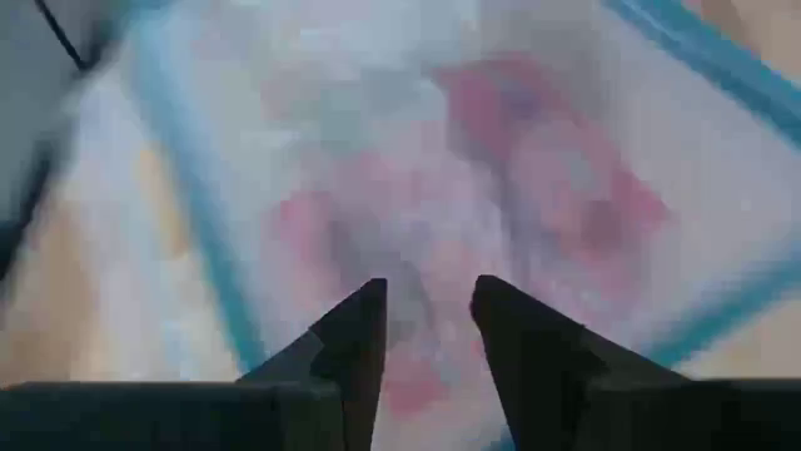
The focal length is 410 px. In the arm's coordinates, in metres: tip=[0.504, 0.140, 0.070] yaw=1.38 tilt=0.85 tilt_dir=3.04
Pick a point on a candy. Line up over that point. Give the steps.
Candy: at (526, 163)
Spot straight below the gripper: (439, 349)
Offset right in the image ≈ 0.048 m
Offset up in the image ≈ 0.090 m
Image right, in the arm's axes = (cos(yaw), sin(yaw)) = (cos(1.38), sin(1.38)) = (0.190, 0.982)
Image up, in the arm's axes = (-sin(yaw), cos(yaw)) = (-0.982, 0.190)
Move = offset right × image right + offset up × image up = 0.048 × (0.190, 0.982) + 0.090 × (-0.982, 0.190) = (-0.079, 0.064) m
Goal = tip + move = (0.504, 0.140) + (-0.079, 0.064) = (0.425, 0.204) m
Length of the move = √((-0.079)² + 0.064²) = 0.102 m
Already lined up (within 0.02 m)? 0.102 ≥ 0.02, so no
